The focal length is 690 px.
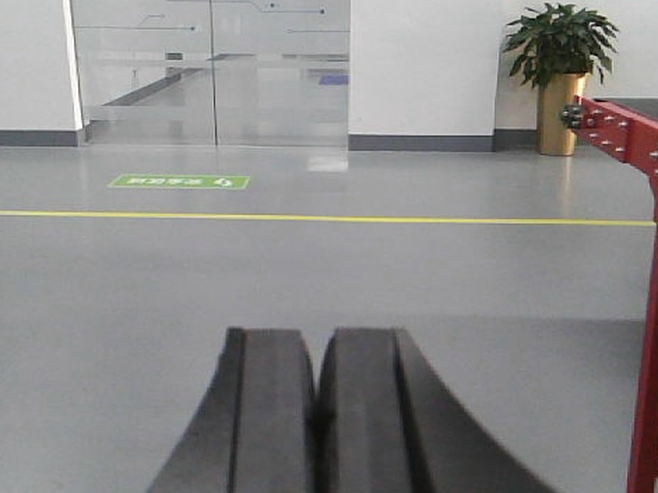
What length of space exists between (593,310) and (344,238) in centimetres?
102.9

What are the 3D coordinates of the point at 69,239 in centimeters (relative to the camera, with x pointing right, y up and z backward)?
(-107.3, 3.0, -285.0)

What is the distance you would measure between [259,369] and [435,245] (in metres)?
2.742

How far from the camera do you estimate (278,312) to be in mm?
2240

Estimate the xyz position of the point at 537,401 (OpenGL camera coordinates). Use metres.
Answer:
(0.525, -0.388, -1.787)

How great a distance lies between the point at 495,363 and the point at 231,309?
839 millimetres

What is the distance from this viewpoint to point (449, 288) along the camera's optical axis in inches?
95.29

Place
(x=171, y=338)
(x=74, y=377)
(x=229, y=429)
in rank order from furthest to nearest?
(x=171, y=338), (x=74, y=377), (x=229, y=429)

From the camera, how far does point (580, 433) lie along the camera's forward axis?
1.667 metres

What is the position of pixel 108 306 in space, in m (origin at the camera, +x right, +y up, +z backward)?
(-0.717, -0.195, -2.262)

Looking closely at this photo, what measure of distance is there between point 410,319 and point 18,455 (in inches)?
45.59

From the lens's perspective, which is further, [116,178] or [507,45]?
[507,45]

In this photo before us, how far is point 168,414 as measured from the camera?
1716 mm

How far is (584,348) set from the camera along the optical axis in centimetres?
203.5

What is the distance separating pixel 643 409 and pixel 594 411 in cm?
41.8

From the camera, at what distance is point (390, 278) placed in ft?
8.181

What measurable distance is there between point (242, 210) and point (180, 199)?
1.209 feet

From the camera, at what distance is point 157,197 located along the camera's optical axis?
134.59 inches

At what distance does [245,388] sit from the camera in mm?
99

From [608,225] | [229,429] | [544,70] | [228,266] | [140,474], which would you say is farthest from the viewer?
[544,70]

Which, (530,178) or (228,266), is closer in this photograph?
(228,266)

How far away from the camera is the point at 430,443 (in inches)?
3.43
